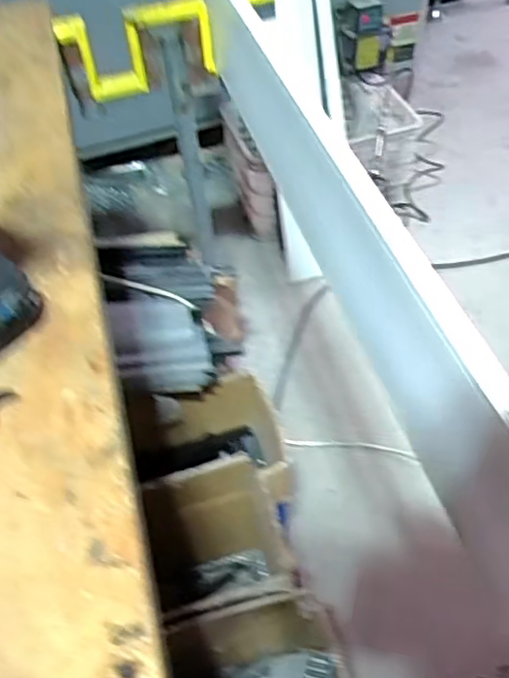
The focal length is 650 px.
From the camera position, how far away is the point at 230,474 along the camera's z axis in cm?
91.3

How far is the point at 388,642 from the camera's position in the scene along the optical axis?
3.891 ft

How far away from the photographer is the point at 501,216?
200.1 cm

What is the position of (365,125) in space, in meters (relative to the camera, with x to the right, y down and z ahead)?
(0.356, -0.687, 2.128)

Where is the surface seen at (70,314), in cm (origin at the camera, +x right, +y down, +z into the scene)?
(-15.5, -2.0, 54.2)

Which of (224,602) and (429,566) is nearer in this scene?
(224,602)

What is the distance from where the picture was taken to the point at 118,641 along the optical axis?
0.36 m

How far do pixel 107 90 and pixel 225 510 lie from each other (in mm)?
688

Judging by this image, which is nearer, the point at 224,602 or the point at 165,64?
the point at 224,602

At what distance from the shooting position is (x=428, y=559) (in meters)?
1.34

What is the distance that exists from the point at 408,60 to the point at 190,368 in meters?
1.56

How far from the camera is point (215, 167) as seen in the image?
2273mm

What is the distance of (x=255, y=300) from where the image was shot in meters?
1.84

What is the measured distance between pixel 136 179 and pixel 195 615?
5.994 ft

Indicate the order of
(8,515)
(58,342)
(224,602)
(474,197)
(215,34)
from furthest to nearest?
(474,197)
(215,34)
(224,602)
(58,342)
(8,515)

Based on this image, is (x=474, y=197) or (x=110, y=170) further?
(x=110, y=170)

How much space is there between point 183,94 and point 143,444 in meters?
0.61

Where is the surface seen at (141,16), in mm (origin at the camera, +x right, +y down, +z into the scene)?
(-166, -474, 973)

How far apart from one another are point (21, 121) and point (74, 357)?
403 millimetres

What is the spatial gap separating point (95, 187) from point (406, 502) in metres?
1.49

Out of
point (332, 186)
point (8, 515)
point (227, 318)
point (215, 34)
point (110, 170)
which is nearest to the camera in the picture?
point (8, 515)

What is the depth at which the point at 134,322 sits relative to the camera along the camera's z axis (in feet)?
3.65

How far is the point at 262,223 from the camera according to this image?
2.04 meters
